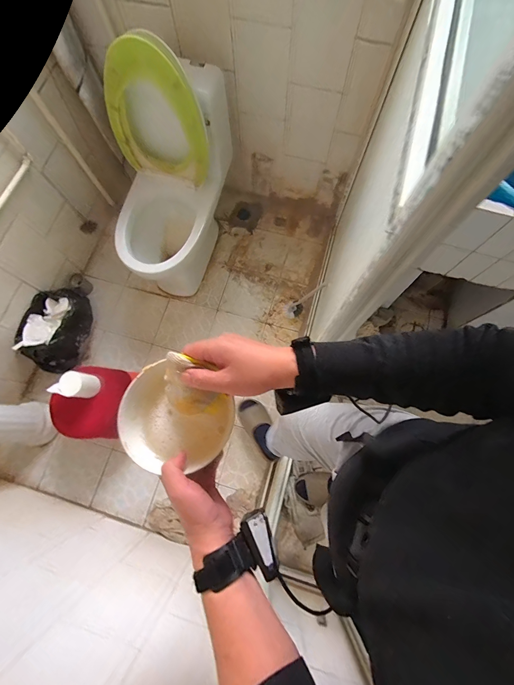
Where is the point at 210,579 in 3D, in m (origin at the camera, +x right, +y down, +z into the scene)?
(-0.050, 0.255, 0.329)

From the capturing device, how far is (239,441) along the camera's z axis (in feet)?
4.462

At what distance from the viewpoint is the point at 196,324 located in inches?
60.70

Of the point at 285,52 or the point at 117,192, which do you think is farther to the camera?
the point at 117,192

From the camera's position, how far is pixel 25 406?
130.2 cm

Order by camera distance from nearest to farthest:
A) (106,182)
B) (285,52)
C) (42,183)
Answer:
(285,52) < (42,183) < (106,182)

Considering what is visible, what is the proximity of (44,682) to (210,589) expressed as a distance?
1.760 ft

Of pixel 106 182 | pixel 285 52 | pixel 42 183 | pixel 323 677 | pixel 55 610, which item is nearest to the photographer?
pixel 55 610

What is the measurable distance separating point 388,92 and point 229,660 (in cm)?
143.3

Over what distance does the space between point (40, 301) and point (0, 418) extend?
0.552 meters

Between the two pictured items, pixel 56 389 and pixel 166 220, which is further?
pixel 166 220

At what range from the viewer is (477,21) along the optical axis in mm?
894

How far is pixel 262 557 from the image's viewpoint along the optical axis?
0.349 m

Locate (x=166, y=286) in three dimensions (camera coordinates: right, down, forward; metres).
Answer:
(-0.461, -0.283, 1.554)

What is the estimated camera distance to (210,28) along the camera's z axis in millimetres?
1074

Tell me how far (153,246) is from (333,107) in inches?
36.26

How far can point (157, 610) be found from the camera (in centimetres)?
80.5

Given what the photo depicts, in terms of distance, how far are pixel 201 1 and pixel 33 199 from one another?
936 millimetres

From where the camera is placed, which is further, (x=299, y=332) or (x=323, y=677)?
(x=299, y=332)

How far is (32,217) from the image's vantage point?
50.15 inches

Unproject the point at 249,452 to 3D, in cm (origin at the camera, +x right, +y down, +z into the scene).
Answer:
(-3.2, 48.8, 136.0)

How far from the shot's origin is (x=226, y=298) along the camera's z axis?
5.199 feet

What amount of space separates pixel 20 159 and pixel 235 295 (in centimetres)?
99.1
